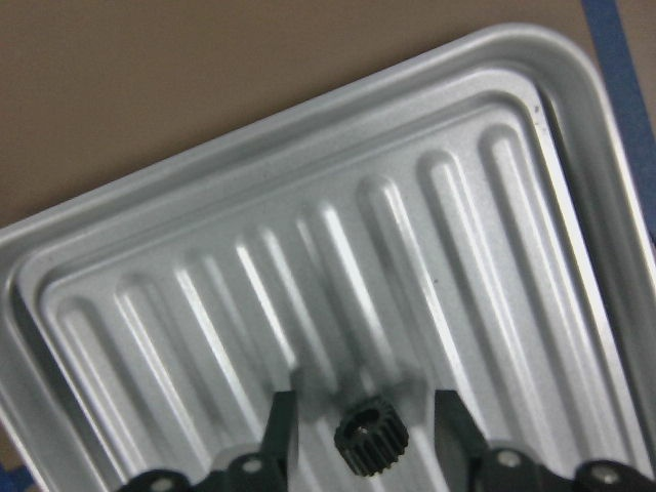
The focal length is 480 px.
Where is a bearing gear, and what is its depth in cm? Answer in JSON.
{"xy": [371, 437], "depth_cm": 14.1}
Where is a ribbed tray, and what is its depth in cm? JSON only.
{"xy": [256, 128], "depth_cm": 13.4}
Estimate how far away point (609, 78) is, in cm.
14.6
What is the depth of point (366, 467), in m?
0.14
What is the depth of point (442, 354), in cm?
15.7
